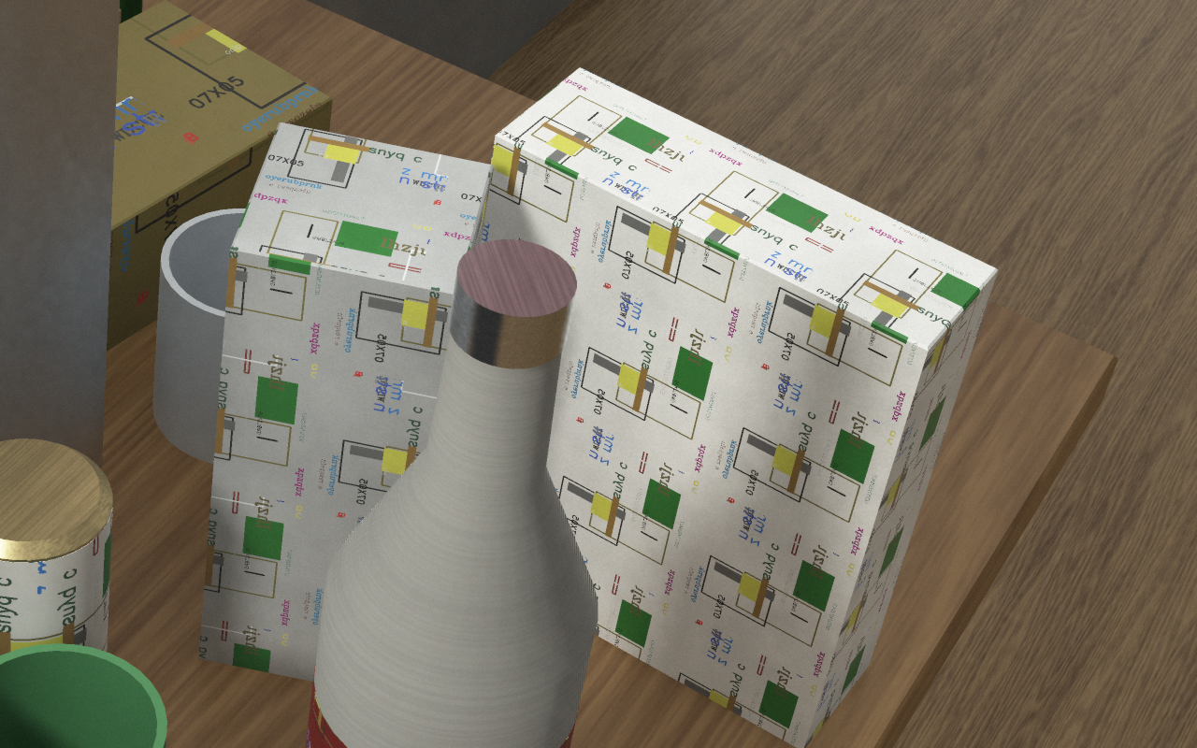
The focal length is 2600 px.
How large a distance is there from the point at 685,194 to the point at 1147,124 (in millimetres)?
2170

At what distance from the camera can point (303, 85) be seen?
1.095m

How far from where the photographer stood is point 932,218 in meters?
2.738

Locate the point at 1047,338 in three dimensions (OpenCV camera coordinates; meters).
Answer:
(0.198, -0.016, 1.147)

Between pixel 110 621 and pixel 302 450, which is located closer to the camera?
pixel 302 450

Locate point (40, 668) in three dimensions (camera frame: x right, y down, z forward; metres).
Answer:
(-0.172, 0.091, 0.805)

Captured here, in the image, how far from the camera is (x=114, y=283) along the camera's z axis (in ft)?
3.367

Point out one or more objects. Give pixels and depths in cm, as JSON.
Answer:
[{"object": "box", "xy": [324, 372], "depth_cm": 83.7}]

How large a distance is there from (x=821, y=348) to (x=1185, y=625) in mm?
1579

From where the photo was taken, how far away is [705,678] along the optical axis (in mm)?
951

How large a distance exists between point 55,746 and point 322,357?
0.150 metres

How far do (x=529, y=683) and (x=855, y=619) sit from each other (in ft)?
0.803

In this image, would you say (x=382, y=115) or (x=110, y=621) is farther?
(x=382, y=115)

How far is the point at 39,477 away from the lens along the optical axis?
2.629 ft

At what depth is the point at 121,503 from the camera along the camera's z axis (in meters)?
0.985

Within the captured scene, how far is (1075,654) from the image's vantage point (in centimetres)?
228.7

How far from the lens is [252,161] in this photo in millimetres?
1065
